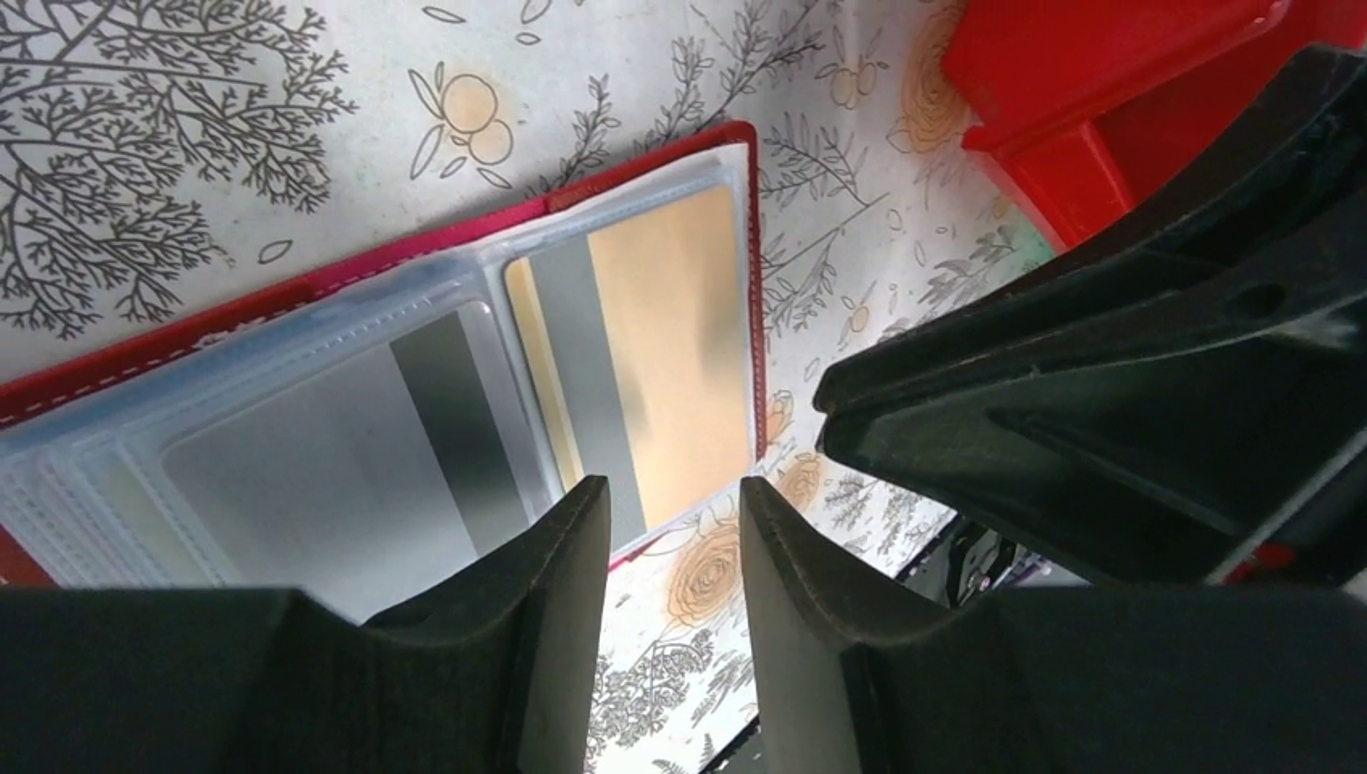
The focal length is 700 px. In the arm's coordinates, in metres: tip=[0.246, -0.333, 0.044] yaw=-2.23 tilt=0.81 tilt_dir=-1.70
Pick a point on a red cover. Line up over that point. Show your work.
Red cover: pixel (36, 394)
Spot straight below the gripper: (611, 438)
Offset right in the image: about -0.092 m
Offset up in the image: about 0.042 m
Image right, in the arm's axes = (cos(yaw), sin(yaw)) = (cos(-2.23), sin(-2.23)) = (-0.612, -0.790)
Image up, in the arm's axes = (-sin(yaw), cos(yaw)) = (0.790, -0.612)
Move = offset right * image right + offset up * image up = -0.092 * (-0.612, -0.790) + 0.042 * (0.790, -0.612) = (0.089, 0.047) m
Goal = tip + move = (0.246, -0.333) + (0.089, 0.047) = (0.335, -0.286) m
Distance to move = sqrt(0.089^2 + 0.047^2) = 0.101 m
Lined up before moving (within 0.02 m)? 0.101 >= 0.02, so no
